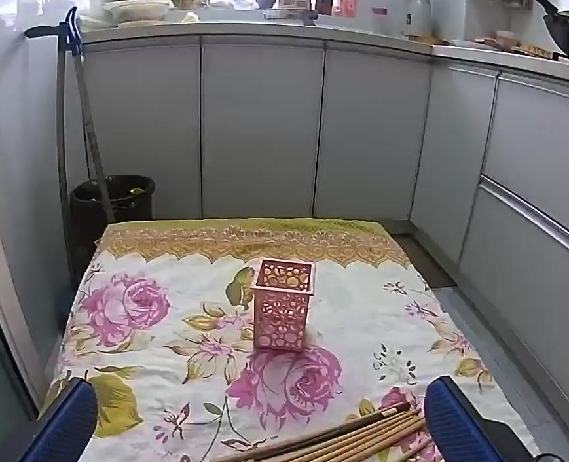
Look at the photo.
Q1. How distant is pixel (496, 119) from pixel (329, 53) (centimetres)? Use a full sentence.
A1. The direct distance between pixel (329, 53) and pixel (496, 119) works out to 57.9cm.

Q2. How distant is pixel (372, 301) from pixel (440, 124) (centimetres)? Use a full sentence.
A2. The direct distance between pixel (440, 124) and pixel (372, 301) works out to 91.6cm.

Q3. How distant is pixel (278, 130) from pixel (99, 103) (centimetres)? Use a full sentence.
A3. The direct distance between pixel (99, 103) and pixel (278, 130) works out to 61.3cm.

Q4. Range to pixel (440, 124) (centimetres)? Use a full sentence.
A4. Pixel (440, 124) appears at a camera distance of 131.0cm.

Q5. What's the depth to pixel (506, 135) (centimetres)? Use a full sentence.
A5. The distance from the camera to pixel (506, 135) is 97.5cm.

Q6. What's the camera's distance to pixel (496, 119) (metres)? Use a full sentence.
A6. Measured from the camera, pixel (496, 119) is 1.010m away.

